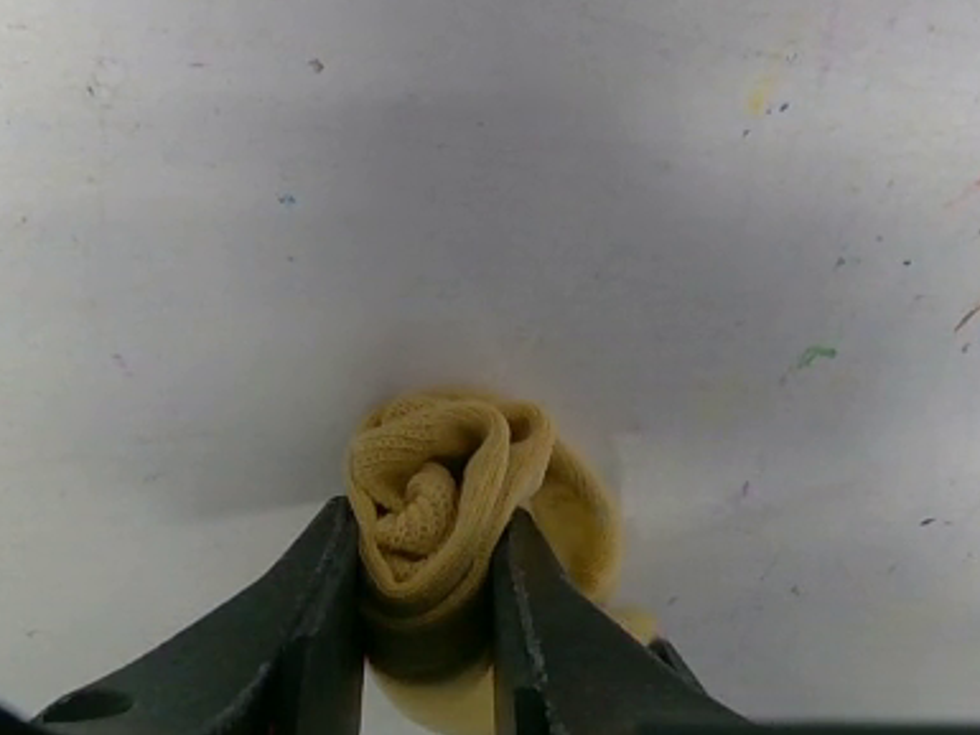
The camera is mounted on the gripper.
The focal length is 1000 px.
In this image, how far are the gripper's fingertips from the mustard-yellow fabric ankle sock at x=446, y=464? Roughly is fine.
Something like 0.01 meters.
